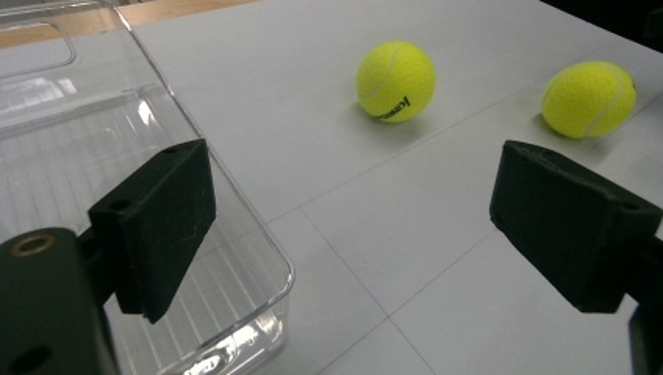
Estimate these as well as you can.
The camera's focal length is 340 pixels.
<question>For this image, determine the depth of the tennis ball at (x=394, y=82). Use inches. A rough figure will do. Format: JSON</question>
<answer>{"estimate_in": 10}</answer>
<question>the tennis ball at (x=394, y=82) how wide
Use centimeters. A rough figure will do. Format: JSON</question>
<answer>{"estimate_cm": 6}</answer>
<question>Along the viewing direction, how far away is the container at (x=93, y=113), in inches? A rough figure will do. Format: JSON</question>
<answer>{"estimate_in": 11}</answer>
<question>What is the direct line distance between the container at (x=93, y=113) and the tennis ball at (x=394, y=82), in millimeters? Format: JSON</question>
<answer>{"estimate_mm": 243}</answer>
